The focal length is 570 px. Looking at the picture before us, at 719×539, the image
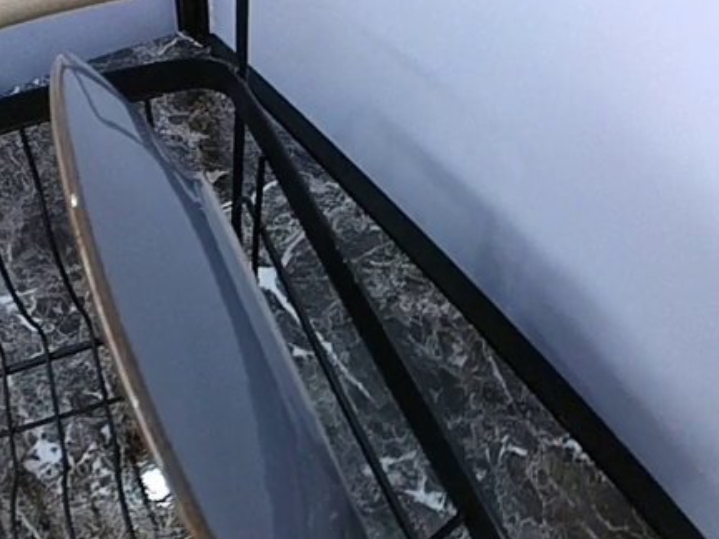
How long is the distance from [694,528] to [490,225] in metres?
0.213

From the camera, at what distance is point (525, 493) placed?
0.859ft

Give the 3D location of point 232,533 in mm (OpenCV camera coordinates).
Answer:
(-17, 34, 68)

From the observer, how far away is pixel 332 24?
1.298ft

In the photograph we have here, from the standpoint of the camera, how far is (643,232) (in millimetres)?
244

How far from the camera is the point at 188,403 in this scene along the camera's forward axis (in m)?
0.073

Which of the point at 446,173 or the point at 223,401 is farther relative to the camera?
the point at 446,173

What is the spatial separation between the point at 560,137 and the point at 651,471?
7.50 inches

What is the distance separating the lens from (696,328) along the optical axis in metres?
0.234

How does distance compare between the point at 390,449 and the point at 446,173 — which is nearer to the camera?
the point at 390,449

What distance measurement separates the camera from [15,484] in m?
0.239

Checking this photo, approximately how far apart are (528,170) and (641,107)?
82mm

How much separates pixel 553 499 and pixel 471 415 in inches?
2.46

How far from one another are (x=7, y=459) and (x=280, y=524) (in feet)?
0.801

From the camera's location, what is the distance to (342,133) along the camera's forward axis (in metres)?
0.439

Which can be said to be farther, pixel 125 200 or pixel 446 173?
pixel 446 173

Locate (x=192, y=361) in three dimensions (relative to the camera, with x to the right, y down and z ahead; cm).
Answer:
(-2.5, 1.3, 8.0)

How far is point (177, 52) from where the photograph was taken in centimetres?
52.9

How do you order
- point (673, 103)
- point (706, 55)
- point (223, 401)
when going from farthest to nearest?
1. point (673, 103)
2. point (706, 55)
3. point (223, 401)

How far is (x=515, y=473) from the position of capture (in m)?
0.269

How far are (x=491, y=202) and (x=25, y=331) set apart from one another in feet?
0.945

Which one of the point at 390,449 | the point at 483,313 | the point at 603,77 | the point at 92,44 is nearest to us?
the point at 603,77

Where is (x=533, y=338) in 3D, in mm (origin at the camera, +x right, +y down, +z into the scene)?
(106, 41, 334)
